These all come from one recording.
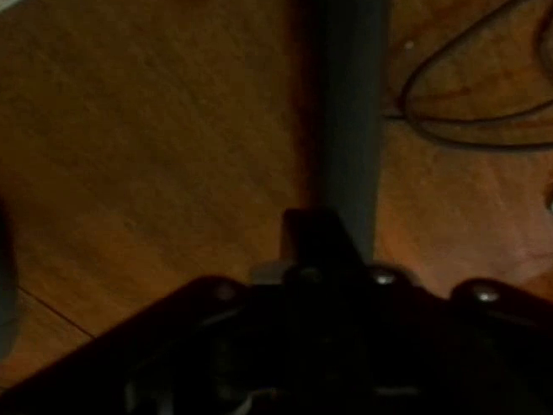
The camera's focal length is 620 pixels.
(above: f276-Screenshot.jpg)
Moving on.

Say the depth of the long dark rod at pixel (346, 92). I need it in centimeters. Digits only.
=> 23.3
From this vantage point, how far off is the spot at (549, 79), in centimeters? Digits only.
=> 28.1
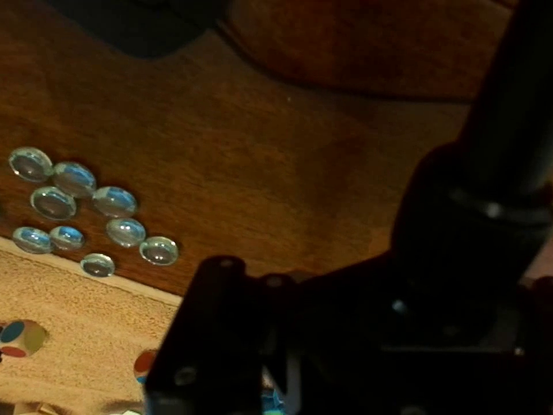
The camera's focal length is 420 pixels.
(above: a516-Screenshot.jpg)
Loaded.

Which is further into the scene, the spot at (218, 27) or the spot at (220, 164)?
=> spot at (220, 164)
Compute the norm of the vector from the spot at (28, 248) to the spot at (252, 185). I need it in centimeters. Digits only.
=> 13.6
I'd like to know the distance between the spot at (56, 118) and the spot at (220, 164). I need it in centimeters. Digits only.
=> 7.1
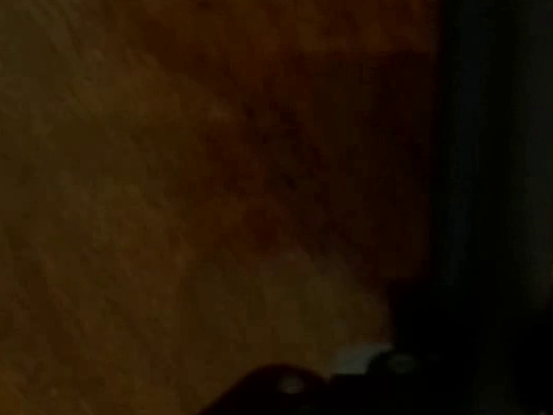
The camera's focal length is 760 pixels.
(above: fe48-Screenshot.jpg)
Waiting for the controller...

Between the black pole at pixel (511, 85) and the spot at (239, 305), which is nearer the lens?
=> black pole at pixel (511, 85)
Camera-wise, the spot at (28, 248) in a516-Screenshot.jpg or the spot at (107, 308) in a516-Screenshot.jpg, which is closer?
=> spot at (28, 248) in a516-Screenshot.jpg
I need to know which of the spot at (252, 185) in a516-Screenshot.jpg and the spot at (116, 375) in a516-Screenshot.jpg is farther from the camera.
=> spot at (116, 375) in a516-Screenshot.jpg
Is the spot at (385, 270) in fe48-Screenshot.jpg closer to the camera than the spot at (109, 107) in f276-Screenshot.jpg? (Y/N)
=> Y
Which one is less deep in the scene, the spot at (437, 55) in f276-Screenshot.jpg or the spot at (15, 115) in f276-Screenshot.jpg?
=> spot at (15, 115) in f276-Screenshot.jpg
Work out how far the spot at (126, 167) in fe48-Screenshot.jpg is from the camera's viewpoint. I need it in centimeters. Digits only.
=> 17.6
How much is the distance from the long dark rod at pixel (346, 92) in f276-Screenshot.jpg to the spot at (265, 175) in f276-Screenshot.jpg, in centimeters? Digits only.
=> 5.5
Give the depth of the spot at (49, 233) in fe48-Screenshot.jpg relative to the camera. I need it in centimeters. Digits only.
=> 18.0
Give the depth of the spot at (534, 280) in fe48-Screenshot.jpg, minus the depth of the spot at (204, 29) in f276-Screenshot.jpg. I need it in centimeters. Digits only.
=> -6.9
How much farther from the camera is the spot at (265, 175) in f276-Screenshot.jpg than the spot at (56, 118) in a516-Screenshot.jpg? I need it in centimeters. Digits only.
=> 8.1
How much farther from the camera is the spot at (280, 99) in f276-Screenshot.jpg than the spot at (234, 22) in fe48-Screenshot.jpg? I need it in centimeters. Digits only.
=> 7.7
